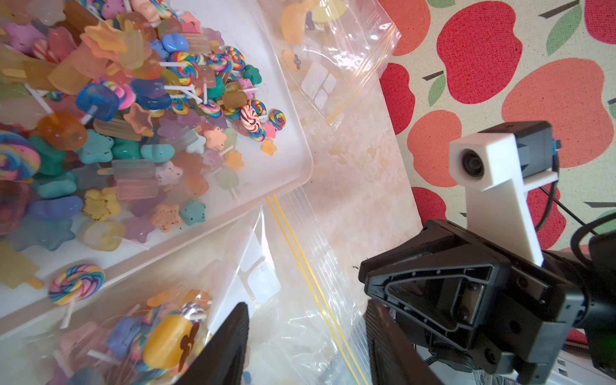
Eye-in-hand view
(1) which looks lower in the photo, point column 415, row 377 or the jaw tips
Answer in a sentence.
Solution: Point column 415, row 377 is lower in the photo.
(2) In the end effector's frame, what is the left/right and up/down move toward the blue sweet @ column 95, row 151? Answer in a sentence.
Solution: Shift 5.7 inches to the left and 1.7 inches up.
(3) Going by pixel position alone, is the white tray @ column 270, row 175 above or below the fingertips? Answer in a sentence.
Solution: The white tray @ column 270, row 175 appears above the fingertips in the image.
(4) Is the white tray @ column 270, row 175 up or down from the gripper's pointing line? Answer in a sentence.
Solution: It's down in the gripper's frame.
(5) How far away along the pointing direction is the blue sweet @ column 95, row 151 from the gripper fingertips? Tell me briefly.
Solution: Approx. 3.2 inches.
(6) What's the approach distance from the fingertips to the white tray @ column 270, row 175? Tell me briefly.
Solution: Around 7.5 inches to go.
